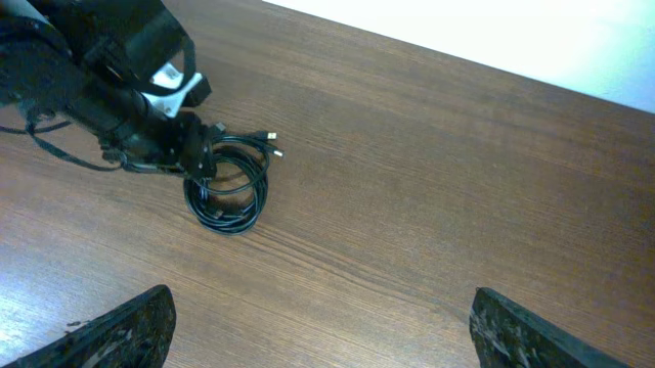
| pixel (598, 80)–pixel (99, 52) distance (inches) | 27 |
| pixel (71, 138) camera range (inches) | 20 |
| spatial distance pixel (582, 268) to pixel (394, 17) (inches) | 19 |
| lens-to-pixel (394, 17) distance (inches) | 22 |
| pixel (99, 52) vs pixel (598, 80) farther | pixel (598, 80) |
